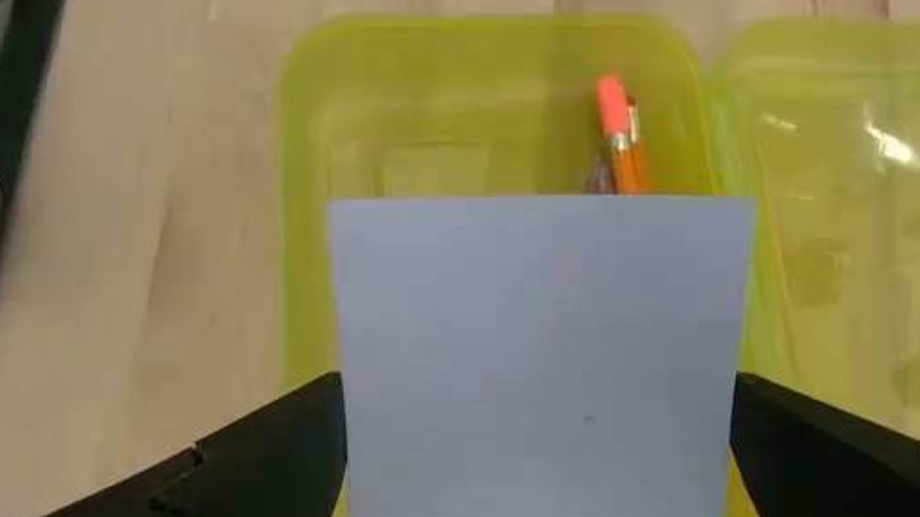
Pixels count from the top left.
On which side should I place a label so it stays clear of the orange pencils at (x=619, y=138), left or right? Left
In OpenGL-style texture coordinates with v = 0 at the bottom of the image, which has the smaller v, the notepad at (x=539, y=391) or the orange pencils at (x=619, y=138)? The notepad
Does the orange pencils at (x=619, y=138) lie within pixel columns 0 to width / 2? No
